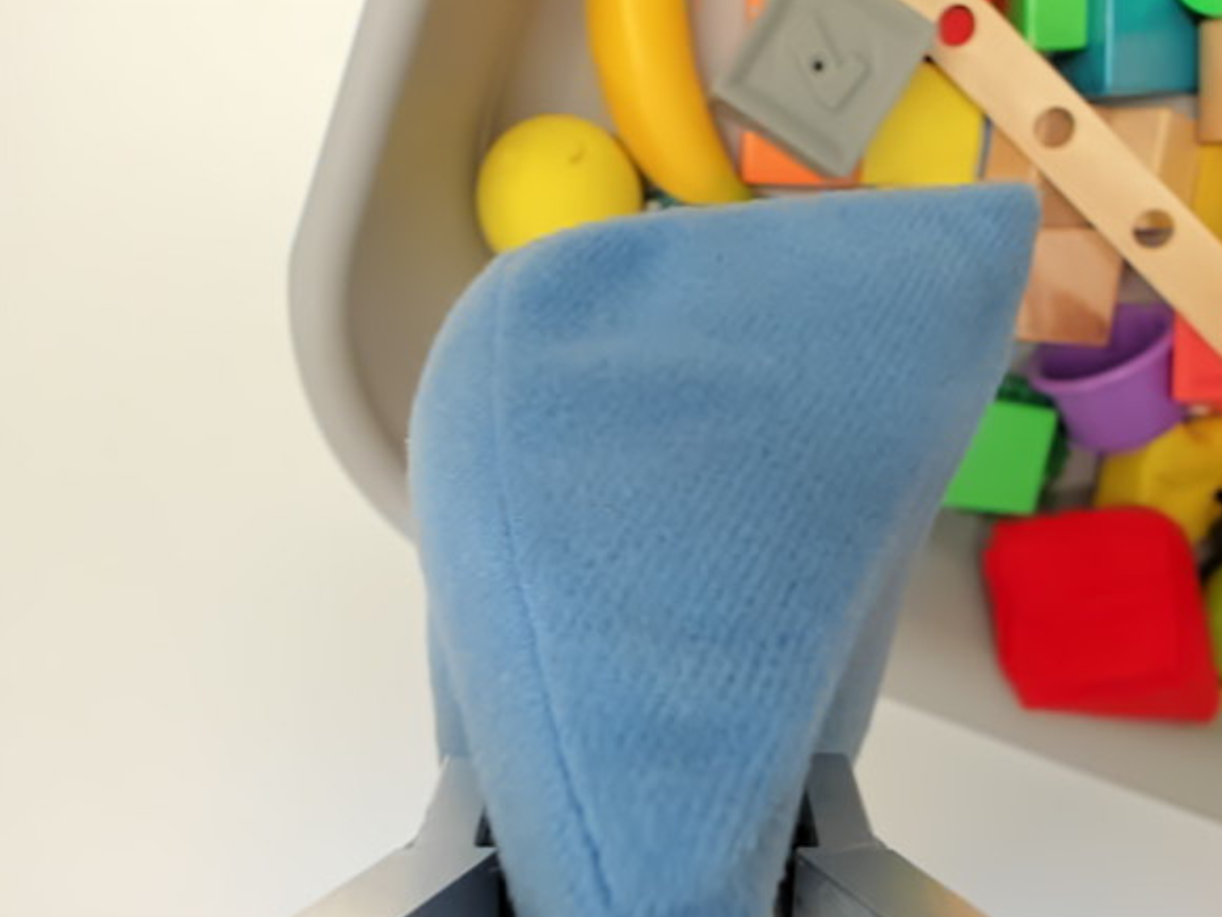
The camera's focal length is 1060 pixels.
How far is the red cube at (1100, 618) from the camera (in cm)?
41.9
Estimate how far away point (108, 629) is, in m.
0.491
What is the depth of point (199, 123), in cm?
43.0
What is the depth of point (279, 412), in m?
0.464
